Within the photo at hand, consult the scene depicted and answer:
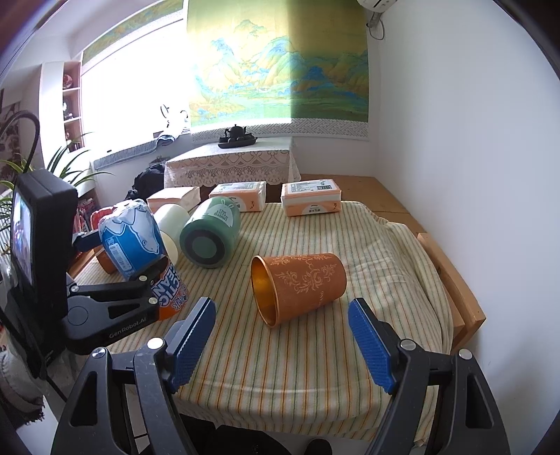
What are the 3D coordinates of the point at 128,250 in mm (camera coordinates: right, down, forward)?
(-142, 8, 164)

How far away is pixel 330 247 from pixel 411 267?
14.4cm

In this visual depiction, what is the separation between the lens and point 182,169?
3.598ft

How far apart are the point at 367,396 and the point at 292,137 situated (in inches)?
63.42

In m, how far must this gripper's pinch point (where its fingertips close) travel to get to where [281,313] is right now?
0.062

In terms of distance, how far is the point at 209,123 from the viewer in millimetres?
1562

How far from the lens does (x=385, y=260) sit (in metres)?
0.294

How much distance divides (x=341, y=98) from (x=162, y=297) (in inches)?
70.62

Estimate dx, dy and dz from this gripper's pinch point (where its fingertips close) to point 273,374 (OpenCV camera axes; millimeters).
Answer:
(-8, 86, 45)

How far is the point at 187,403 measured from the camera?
0.146 m

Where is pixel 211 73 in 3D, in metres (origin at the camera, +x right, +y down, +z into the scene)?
(-0.572, -1.387, 1.305)

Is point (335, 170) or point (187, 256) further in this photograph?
point (335, 170)

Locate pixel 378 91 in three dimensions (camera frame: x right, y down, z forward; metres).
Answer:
(0.781, -1.219, 1.302)

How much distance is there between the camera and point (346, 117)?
1.478 metres

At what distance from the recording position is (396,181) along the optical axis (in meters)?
1.307

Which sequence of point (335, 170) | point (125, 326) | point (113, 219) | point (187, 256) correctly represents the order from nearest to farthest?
point (125, 326)
point (113, 219)
point (187, 256)
point (335, 170)

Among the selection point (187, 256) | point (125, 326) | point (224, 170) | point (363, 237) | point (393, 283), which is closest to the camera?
point (125, 326)

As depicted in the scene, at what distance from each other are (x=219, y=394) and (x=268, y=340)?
0.078m

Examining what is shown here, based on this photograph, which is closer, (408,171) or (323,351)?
(323,351)

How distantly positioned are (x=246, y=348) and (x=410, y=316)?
18.7 cm

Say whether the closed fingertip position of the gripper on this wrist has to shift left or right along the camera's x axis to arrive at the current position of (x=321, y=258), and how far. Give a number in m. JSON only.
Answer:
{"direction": "right", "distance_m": 0.041}

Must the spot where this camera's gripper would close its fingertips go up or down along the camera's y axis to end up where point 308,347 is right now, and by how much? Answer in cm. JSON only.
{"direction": "down", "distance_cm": 6.9}

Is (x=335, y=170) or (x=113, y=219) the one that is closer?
(x=113, y=219)

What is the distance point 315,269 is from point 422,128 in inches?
46.99

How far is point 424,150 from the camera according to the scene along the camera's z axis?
0.909 m

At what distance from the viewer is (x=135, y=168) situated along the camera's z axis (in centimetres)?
174.6

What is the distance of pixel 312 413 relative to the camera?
0.458 ft
